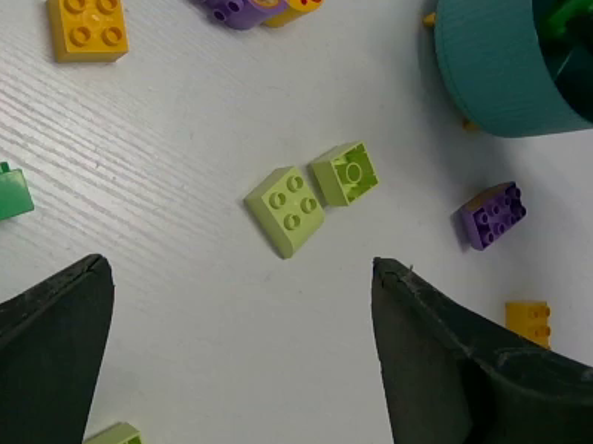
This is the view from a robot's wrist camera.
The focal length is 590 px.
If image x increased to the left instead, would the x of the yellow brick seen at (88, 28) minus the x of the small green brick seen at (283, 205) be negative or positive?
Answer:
positive
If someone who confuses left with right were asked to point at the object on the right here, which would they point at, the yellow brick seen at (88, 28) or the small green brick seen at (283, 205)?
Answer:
the yellow brick
